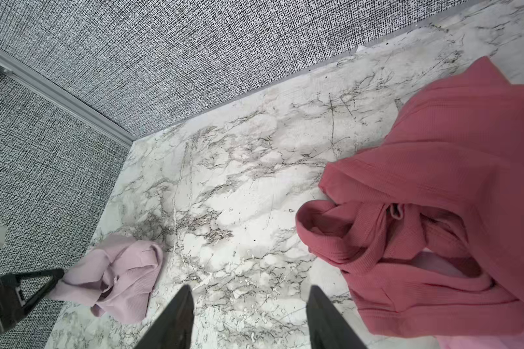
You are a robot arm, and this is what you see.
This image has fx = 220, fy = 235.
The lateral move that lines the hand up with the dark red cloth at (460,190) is 0.170m to the right.
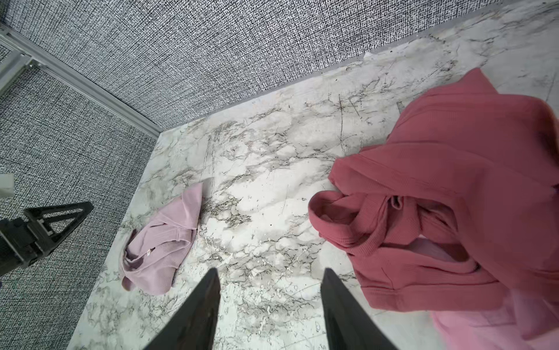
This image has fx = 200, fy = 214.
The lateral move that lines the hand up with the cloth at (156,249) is 0.248m to the left.
